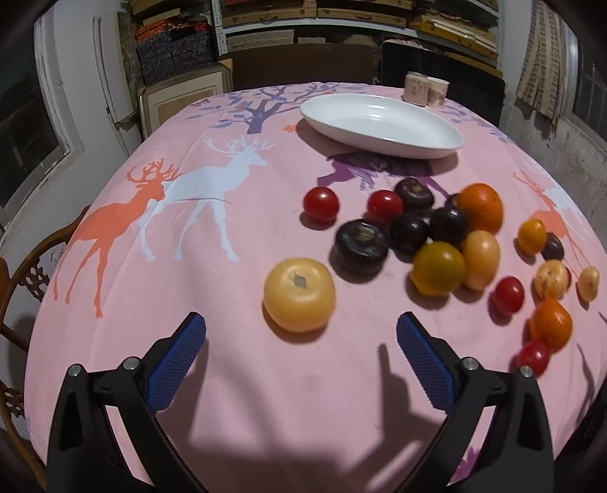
Can you tell whether the big yellow tomato at (298, 288) is broader than 70mm? No
which is deeper the big yellow tomato at (298, 288) or the white plate at (378, 124) The white plate
